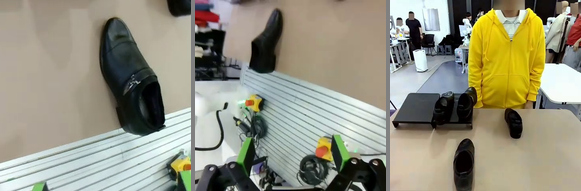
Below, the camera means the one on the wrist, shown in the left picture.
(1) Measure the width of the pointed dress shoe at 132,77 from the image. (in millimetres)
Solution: 104
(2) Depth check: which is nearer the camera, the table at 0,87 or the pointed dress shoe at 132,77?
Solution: table
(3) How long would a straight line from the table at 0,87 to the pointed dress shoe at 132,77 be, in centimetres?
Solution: 26.1
